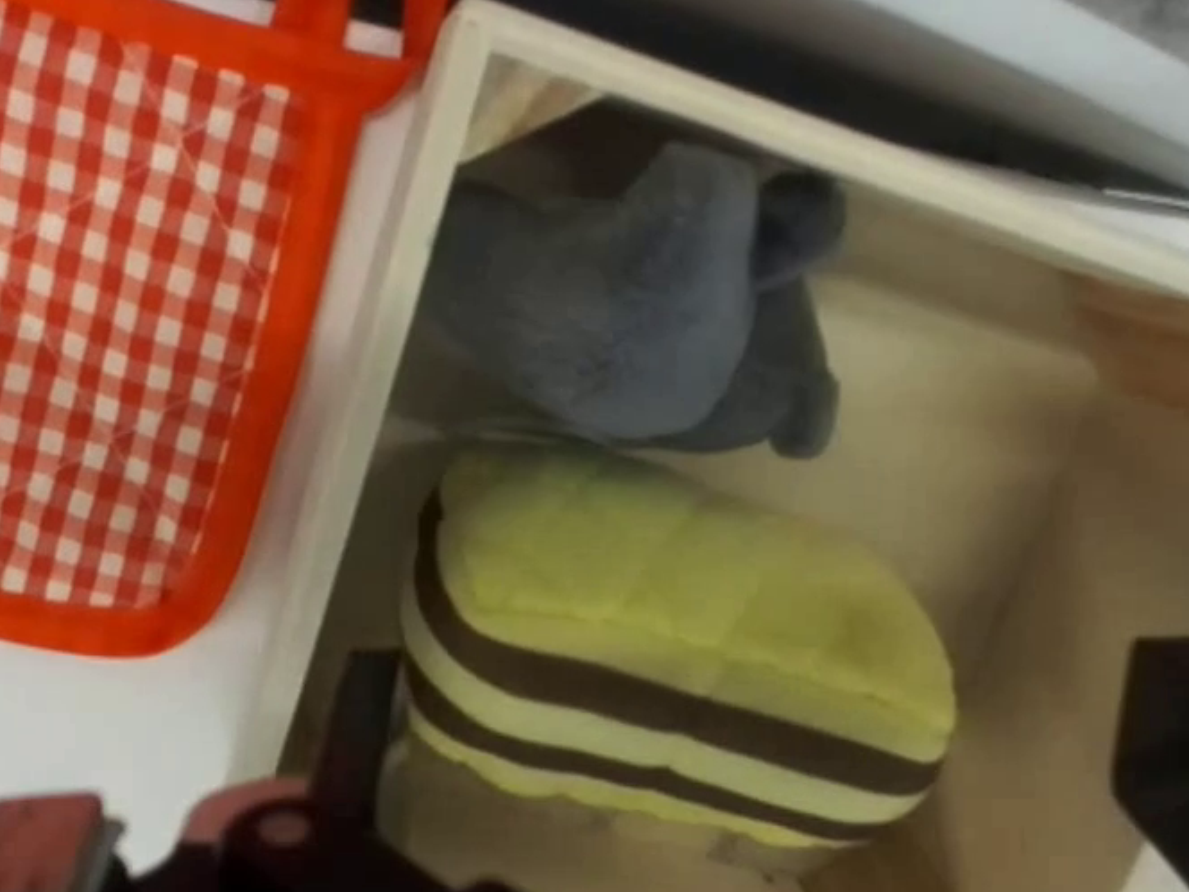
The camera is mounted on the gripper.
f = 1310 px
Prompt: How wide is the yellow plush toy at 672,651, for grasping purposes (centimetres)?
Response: 4.9

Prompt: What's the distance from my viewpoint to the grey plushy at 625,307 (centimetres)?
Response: 16.5

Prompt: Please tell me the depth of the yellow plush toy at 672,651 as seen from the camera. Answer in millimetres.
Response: 181

